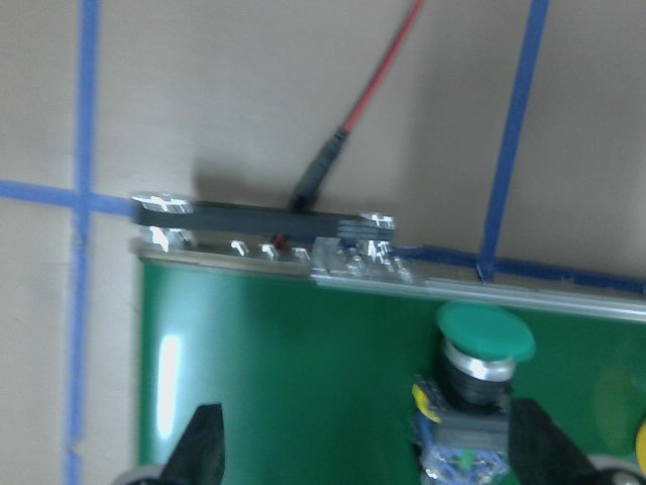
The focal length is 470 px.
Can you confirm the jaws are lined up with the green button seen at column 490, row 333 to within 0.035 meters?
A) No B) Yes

A)

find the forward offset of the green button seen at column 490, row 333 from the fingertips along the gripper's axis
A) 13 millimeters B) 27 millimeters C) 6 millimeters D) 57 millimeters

D)

